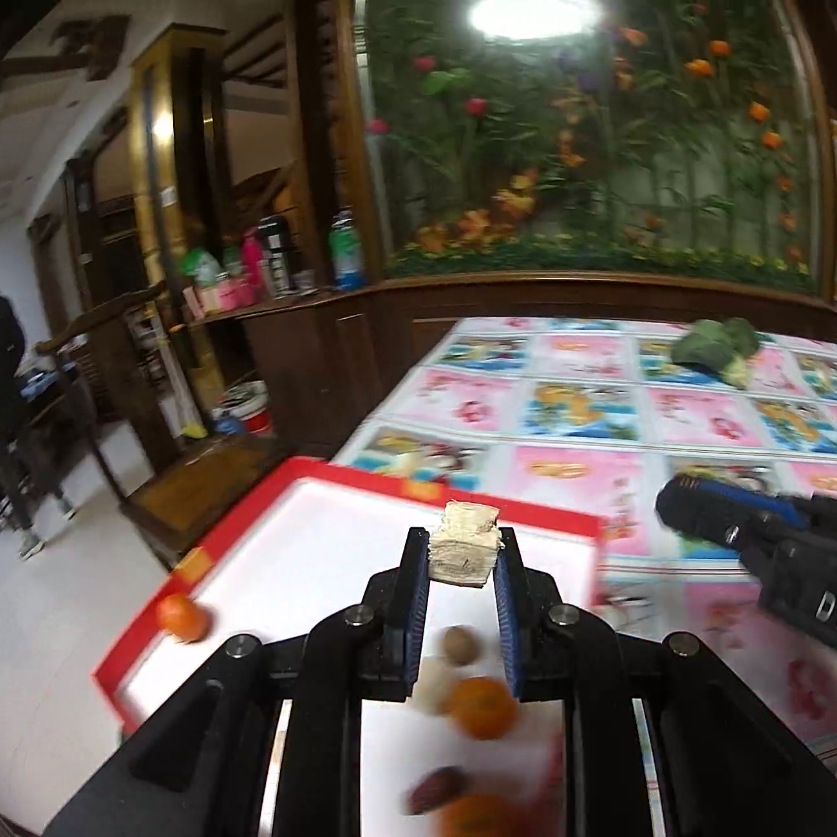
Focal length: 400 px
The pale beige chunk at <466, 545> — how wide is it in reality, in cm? About 1.9 cm
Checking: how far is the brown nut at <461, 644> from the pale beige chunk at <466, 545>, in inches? About 4.2 in
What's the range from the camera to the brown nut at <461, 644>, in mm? About 181 mm
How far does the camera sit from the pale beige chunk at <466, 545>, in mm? About 105 mm
